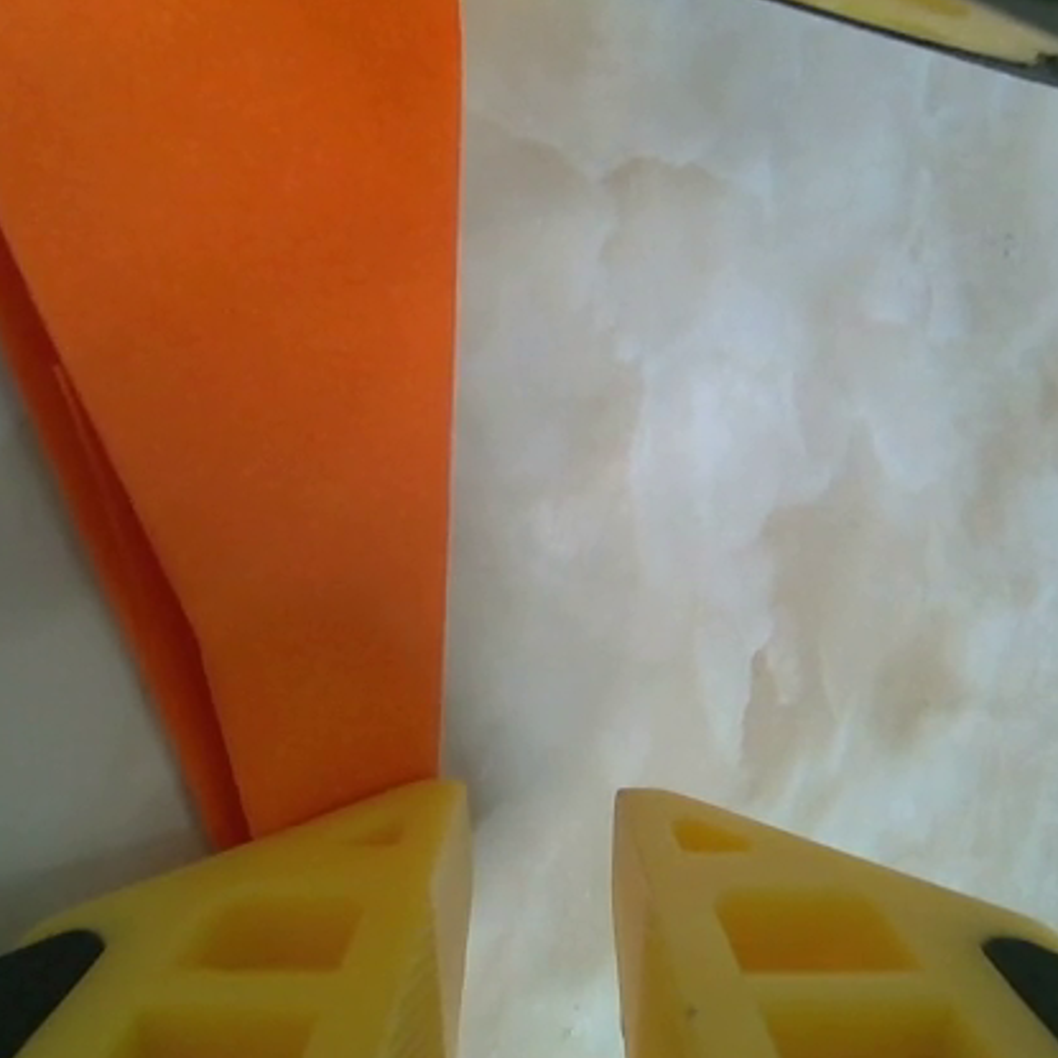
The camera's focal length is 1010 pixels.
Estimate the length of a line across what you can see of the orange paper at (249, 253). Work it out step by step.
True span: about 4.0 cm
Edge pixels: (7, 356), (456, 167)
Span in pixels = sqrt((456 - 7)^2 + (356 - 167)^2) = 487 px
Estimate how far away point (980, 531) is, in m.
0.173
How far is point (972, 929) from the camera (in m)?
0.064
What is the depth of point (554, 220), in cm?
10.2
